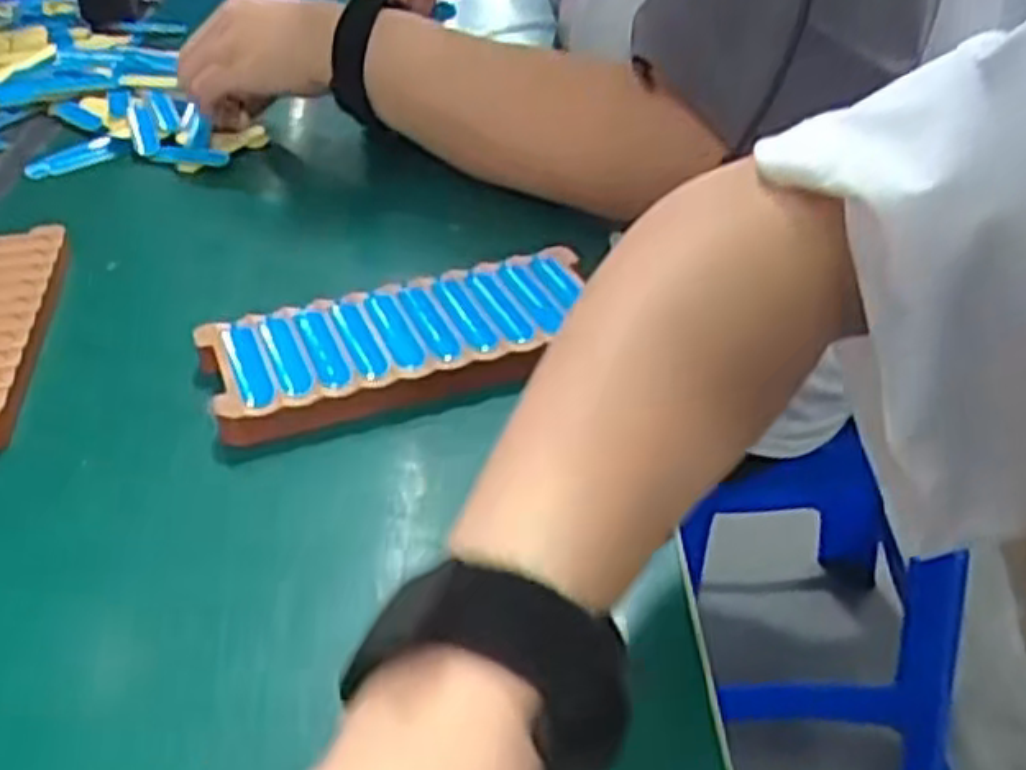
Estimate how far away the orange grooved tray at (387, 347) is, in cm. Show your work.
Opposite edges: (200, 371), (581, 288)
True size ≈ 16.9 cm
Size in pixels = √((581 − 200)² + (371 − 288)²) = 390 px
Focal length ≈ 1070 px
Depth = focal length × true size ÷ size in pixels = 1070 × 16.9 ÷ 390 = 46.4 cm
